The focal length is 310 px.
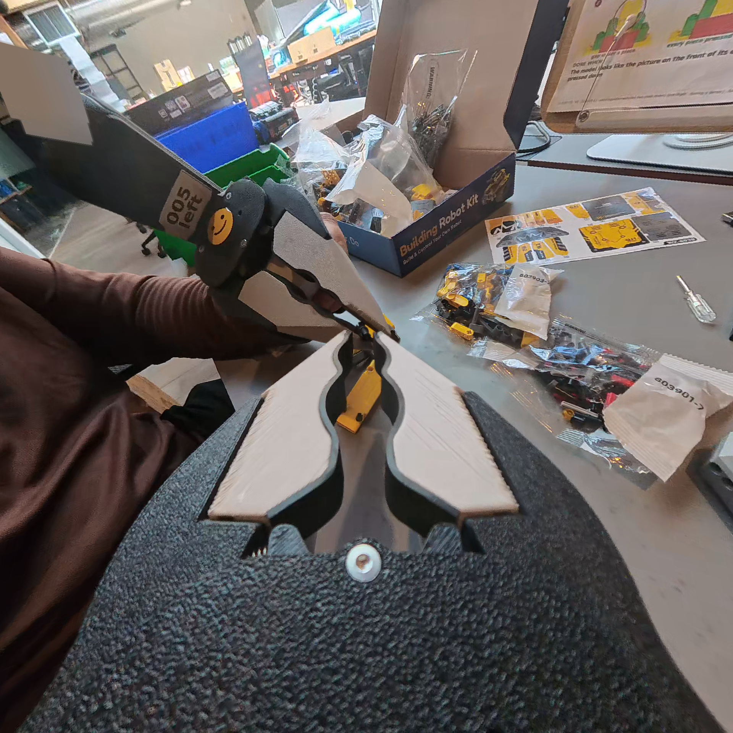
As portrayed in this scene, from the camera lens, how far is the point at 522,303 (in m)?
0.278

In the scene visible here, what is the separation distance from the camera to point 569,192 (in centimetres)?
42.5

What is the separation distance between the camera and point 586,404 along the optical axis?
0.226m

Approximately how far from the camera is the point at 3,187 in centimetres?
402.8

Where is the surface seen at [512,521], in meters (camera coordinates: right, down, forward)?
(0.030, 0.031, 0.062)

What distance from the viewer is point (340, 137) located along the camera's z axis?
2.262 ft

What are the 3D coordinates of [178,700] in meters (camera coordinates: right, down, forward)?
(-0.023, 0.042, 0.038)

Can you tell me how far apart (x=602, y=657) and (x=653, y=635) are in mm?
14

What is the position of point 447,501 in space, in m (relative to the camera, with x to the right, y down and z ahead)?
(0.017, 0.029, 0.065)

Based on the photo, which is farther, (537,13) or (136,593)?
(537,13)

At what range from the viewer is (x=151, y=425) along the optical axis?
35.9cm

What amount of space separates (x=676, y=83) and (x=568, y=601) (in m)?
0.535

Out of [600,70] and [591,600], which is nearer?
[591,600]

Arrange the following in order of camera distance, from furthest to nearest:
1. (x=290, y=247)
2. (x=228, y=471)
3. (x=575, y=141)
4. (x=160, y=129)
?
(x=160, y=129)
(x=575, y=141)
(x=290, y=247)
(x=228, y=471)

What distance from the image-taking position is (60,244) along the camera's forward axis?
165.04 inches

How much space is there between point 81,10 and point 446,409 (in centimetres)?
751.0

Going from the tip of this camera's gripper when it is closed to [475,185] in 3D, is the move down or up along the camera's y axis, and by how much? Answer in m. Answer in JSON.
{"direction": "up", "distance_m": 0.219}

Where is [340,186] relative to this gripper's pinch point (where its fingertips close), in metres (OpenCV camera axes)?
(-0.032, -0.208, 0.227)

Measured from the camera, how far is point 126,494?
27.4 cm

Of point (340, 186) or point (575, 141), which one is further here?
point (575, 141)

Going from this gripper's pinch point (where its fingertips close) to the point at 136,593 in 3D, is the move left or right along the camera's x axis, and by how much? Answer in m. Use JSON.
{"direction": "left", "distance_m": 0.038}

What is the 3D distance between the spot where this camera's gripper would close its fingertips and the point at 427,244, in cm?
29.5

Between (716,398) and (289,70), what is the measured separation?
4172mm

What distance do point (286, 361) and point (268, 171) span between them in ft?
1.381

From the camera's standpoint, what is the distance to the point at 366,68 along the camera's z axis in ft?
9.442

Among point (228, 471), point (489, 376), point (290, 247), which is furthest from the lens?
point (489, 376)

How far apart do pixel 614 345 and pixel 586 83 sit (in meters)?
0.373
